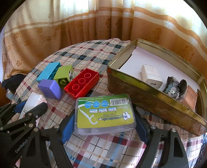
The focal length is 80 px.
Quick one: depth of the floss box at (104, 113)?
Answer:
0.093 metres
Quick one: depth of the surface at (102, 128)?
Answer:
0.083 metres
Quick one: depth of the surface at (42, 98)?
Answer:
0.113 metres
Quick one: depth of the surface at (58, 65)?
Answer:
0.162 metres
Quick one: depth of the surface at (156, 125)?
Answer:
0.101 metres
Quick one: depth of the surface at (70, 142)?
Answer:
0.090 metres
